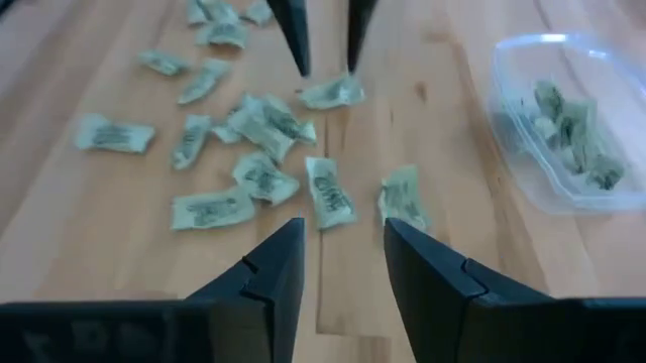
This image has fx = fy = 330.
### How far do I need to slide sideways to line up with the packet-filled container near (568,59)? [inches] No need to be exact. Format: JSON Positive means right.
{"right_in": 9}

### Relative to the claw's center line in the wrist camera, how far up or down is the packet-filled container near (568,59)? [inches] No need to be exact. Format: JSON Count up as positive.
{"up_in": 2}

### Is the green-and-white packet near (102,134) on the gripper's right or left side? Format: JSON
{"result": "left"}

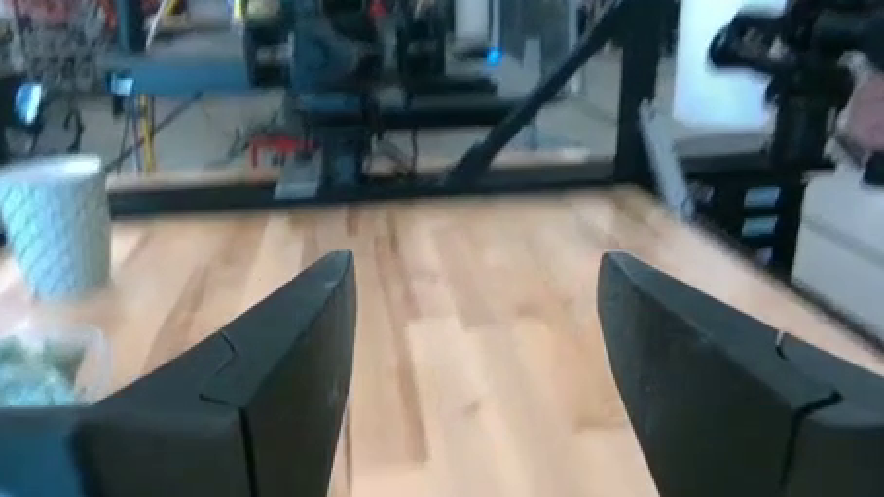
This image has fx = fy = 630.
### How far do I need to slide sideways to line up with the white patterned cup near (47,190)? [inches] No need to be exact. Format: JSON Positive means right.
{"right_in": -11}

